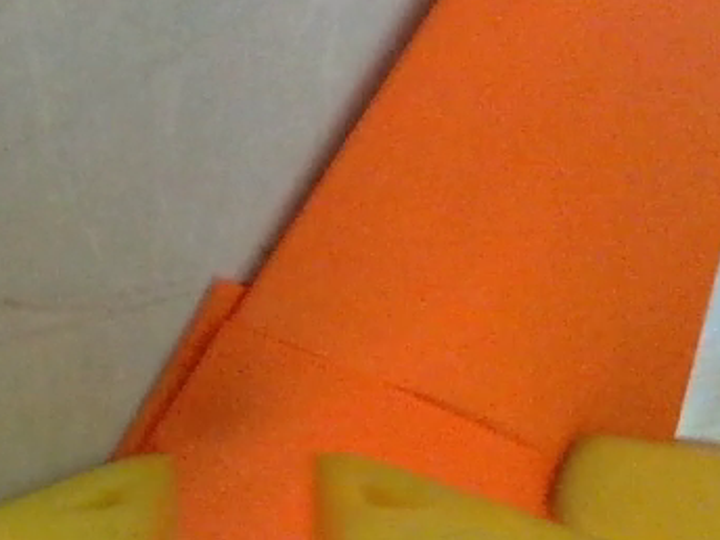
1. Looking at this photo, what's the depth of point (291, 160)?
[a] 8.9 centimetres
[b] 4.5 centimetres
a
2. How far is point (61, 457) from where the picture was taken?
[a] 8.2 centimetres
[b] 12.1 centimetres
a
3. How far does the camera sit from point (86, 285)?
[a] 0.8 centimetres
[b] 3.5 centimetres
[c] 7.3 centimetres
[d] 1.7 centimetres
c
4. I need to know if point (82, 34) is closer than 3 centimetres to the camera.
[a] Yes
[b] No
b
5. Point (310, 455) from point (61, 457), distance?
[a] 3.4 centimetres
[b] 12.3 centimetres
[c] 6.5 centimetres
a
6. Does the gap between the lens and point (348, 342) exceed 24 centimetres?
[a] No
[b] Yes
a
